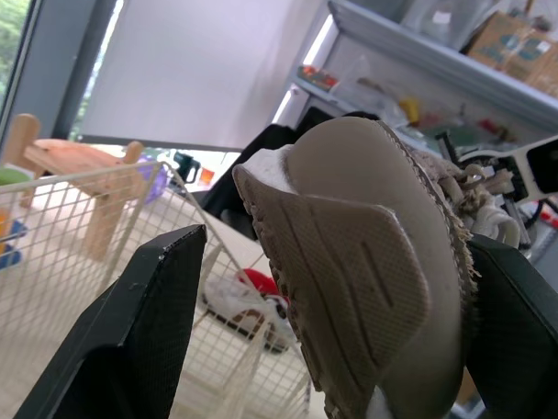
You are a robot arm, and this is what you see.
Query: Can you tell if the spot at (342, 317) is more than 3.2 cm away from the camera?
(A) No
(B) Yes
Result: B
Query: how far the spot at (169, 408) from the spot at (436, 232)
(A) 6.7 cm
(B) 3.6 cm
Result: A
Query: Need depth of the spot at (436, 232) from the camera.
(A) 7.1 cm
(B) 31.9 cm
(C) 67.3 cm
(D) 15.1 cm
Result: A
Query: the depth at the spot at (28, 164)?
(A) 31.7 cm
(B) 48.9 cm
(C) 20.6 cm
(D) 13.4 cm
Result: B
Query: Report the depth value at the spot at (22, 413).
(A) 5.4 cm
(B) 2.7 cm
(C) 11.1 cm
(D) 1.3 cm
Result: A
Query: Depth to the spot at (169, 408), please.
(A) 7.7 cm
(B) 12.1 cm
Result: A
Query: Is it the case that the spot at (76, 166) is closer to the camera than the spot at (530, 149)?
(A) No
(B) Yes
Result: A
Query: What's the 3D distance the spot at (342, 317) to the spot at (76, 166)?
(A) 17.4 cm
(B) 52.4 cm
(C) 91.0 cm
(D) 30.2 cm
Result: B
